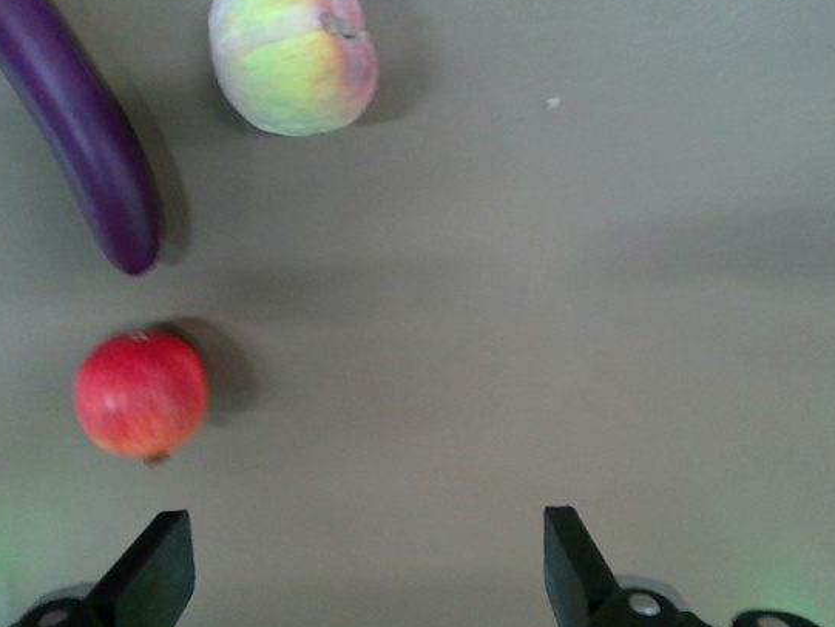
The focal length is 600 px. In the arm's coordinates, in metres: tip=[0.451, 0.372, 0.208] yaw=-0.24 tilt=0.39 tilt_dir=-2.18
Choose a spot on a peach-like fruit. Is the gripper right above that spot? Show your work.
Peach-like fruit: pixel (294, 40)
Going straight down, the gripper lands at: (437, 239)
Gap right in the image ≈ -0.053 m
Gap up in the image ≈ 0.112 m
Image right, in the arm's axes = (cos(yaw), sin(yaw)) = (cos(-0.24), sin(-0.24)) = (0.971, -0.238)
Image up, in the arm's axes = (-sin(yaw), cos(yaw)) = (0.238, 0.971)
Move = gap right · image right + gap up · image up = -0.053 · (0.971, -0.238) + 0.112 · (0.238, 0.971) = (-0.025, 0.121) m
Target = tip + move = (0.451, 0.372) + (-0.025, 0.121) = (0.426, 0.493) m
Distance to move = √((-0.025)² + 0.121²) = 0.124 m
Lined up (within 0.02 m)? 0.124 ≥ 0.02, so no
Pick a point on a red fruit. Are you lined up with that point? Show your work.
Red fruit: pixel (141, 394)
Going straight down, the gripper lands at: (437, 239)
Gap right in the image ≈ -0.164 m
Gap up in the image ≈ -0.076 m
Image right, in the arm's axes = (cos(yaw), sin(yaw)) = (cos(-0.24), sin(-0.24)) = (0.971, -0.238)
Image up, in the arm's axes = (-sin(yaw), cos(yaw)) = (0.238, 0.971)
Move = gap right · image right + gap up · image up = -0.164 · (0.971, -0.238) + (-0.076) · (0.238, 0.971) = (-0.177, -0.035) m
Target = tip + move = (0.451, 0.372) + (-0.177, -0.035) = (0.274, 0.337) m
Distance to move = √((-0.177)² + (-0.035)²) = 0.180 m
Lined up (within 0.02 m)? 0.180 ≥ 0.02, so no
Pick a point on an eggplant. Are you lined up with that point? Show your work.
Eggplant: pixel (57, 90)
Going straight down, the gripper lands at: (437, 239)
Gap right in the image ≈ -0.182 m
Gap up in the image ≈ 0.088 m
Image right, in the arm's axes = (cos(yaw), sin(yaw)) = (cos(-0.24), sin(-0.24)) = (0.971, -0.238)
Image up, in the arm's axes = (-sin(yaw), cos(yaw)) = (0.238, 0.971)
Move = gap right · image right + gap up · image up = -0.182 · (0.971, -0.238) + 0.088 · (0.238, 0.971) = (-0.156, 0.129) m
Target = tip + move = (0.451, 0.372) + (-0.156, 0.129) = (0.295, 0.501) m
Distance to move = √((-0.156)² + 0.129²) = 0.202 m
Lined up (within 0.02 m)? 0.202 ≥ 0.02, so no
